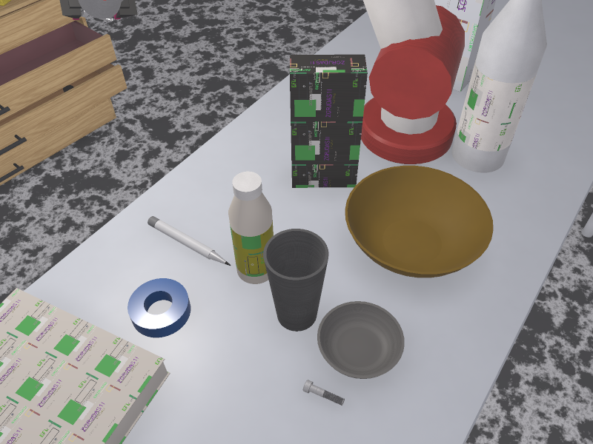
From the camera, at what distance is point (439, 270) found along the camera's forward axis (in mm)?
656

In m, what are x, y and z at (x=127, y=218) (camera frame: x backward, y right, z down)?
(-0.735, -0.225, -0.004)

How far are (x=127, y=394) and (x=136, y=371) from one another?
24 mm

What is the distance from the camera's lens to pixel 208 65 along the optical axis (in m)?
2.060

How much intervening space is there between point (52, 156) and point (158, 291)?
1.283 meters

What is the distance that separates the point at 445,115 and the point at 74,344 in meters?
0.586

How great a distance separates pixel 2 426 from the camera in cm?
51.9

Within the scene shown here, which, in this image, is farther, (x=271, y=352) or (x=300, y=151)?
(x=300, y=151)

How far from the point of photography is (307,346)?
607mm

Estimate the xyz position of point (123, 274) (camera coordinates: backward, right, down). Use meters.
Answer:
(-0.673, -0.211, 0.064)

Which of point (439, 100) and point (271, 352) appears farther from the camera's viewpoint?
point (439, 100)

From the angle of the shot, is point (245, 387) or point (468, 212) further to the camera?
point (468, 212)

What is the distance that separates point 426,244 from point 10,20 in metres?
1.277

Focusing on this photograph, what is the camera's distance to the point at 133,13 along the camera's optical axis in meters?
0.860

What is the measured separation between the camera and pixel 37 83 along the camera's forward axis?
4.683 ft

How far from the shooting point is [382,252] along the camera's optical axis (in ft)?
2.250

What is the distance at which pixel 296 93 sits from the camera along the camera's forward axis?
25.64 inches

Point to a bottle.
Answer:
[250,226]
